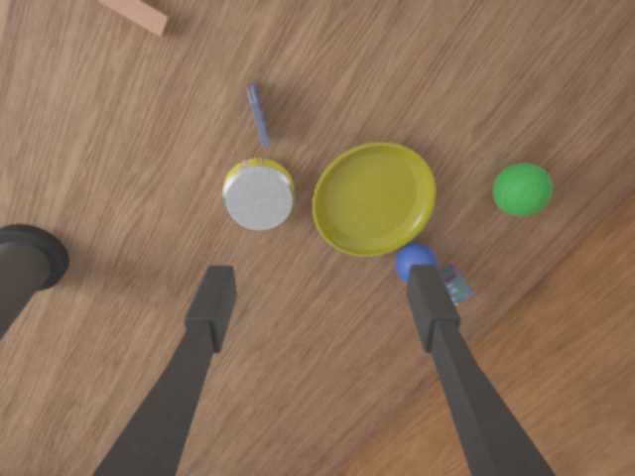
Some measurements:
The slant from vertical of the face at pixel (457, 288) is 0°.
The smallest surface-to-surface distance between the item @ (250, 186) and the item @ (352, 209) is 0.02 metres.
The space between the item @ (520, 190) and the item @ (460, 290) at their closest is 0.11 metres.
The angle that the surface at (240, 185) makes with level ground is 0°.
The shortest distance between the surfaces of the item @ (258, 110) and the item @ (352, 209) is 0.07 metres.
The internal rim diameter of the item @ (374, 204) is 0.15 metres.
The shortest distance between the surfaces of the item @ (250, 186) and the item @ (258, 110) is 0.02 metres.
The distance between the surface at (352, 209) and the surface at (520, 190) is 0.20 metres.
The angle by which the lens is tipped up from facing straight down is 32°.
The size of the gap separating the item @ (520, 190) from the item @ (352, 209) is 0.08 metres.
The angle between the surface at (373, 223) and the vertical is 90°.
